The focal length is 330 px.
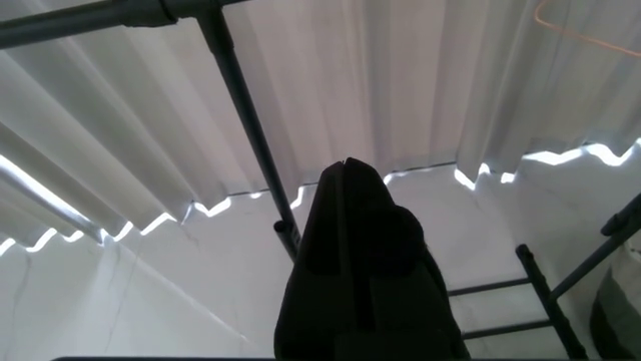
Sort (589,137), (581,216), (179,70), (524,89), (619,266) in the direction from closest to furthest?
1. (619,266)
2. (179,70)
3. (524,89)
4. (581,216)
5. (589,137)

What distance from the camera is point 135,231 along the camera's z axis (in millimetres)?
1555

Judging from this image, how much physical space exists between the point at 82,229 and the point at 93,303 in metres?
0.348

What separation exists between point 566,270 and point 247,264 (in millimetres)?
1190

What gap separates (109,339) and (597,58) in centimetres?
201.2

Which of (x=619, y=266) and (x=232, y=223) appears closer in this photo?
(x=619, y=266)

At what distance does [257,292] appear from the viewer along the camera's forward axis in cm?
127.3

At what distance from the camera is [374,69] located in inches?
41.30

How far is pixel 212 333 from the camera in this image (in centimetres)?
120.2

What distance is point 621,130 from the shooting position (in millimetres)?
1314

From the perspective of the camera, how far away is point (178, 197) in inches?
59.62

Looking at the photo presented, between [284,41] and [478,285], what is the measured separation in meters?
1.053

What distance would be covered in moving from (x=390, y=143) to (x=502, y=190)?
0.524 m

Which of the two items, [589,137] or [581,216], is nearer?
[581,216]

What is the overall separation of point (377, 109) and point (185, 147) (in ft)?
2.528

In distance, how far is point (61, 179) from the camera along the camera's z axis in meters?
1.270

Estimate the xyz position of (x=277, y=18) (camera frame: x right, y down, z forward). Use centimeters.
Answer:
(-11.3, -45.8, 90.5)

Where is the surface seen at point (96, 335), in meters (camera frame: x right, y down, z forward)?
(-0.872, 0.603, 1.263)

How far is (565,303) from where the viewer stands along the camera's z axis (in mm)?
1068

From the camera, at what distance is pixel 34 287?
1444 mm

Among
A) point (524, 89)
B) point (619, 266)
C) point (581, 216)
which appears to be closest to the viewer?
point (619, 266)

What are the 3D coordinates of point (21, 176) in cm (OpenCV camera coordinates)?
(-112.9, -2.0, 122.1)

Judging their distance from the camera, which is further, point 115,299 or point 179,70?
point 115,299
